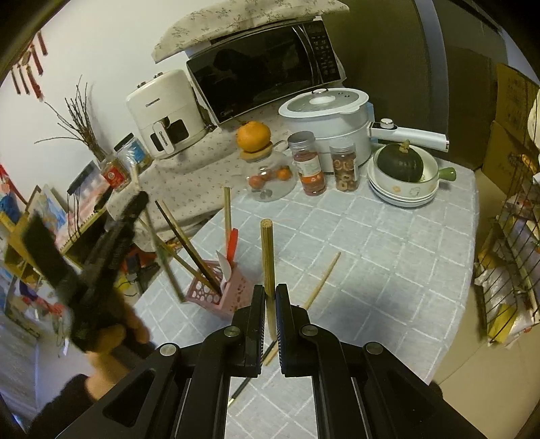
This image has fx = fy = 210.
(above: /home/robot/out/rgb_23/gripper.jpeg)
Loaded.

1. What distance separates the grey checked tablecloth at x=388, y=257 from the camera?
33.0 cm.
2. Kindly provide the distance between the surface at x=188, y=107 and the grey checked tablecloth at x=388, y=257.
72.2 cm.
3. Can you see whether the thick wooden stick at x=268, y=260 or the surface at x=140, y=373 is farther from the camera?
The thick wooden stick at x=268, y=260.
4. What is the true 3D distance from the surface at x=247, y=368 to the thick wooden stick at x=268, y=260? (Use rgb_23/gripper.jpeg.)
6.5 cm.
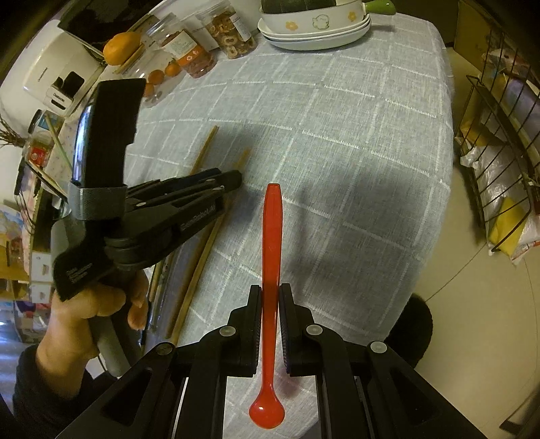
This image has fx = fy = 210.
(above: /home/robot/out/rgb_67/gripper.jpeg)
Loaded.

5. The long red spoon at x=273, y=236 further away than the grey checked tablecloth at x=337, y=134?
Nope.
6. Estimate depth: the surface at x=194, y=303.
20.6 cm.
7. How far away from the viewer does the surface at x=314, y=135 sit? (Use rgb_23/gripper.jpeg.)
41.6 cm.
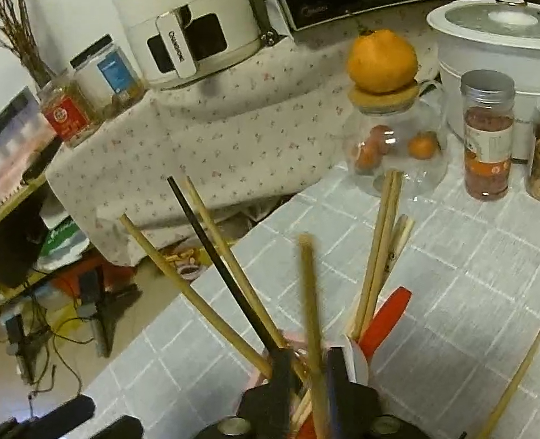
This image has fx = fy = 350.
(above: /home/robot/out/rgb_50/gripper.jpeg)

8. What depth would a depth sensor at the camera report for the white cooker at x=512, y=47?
26.5 cm.
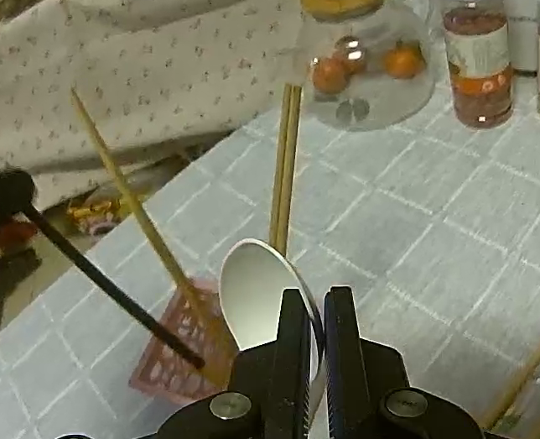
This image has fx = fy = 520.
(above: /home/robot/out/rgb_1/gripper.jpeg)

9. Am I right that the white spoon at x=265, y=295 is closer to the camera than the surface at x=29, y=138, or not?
Yep.
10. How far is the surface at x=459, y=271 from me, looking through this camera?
36.1 cm.
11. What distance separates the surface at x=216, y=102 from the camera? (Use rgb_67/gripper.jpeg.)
24.5 cm.
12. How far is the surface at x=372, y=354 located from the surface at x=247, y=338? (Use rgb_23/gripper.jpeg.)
4.9 cm.
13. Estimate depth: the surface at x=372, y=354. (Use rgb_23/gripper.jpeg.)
6.2 cm.
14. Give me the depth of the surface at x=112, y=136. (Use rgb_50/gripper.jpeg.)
61.7 cm.
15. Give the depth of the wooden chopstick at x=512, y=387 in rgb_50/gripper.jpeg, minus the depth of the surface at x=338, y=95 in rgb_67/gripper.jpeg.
3.3 cm.
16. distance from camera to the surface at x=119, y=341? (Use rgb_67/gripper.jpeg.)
11.1 cm.
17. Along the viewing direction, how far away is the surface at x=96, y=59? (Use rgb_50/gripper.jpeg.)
55.4 cm.
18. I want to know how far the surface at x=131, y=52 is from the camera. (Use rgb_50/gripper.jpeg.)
58.7 cm.
